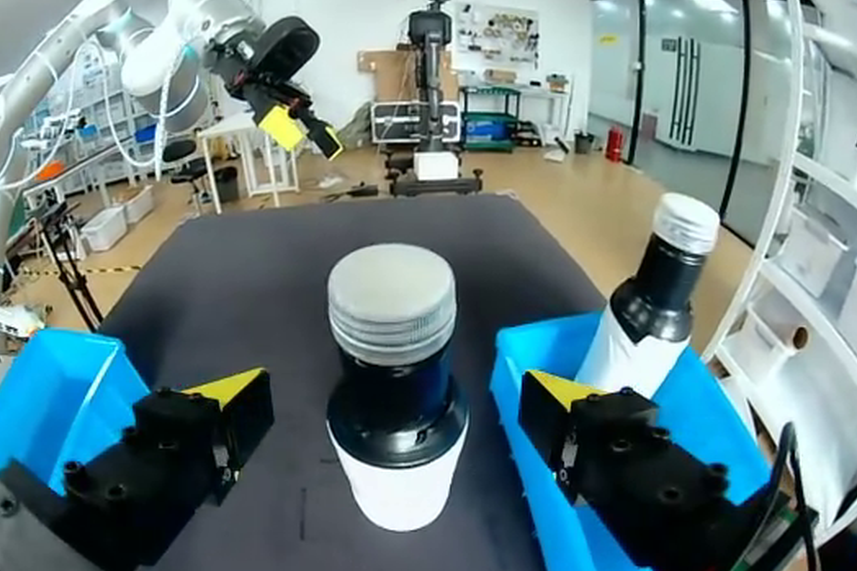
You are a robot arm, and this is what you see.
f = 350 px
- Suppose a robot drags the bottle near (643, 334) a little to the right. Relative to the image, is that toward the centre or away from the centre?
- Away from the centre
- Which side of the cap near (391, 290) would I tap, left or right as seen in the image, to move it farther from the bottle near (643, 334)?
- Right
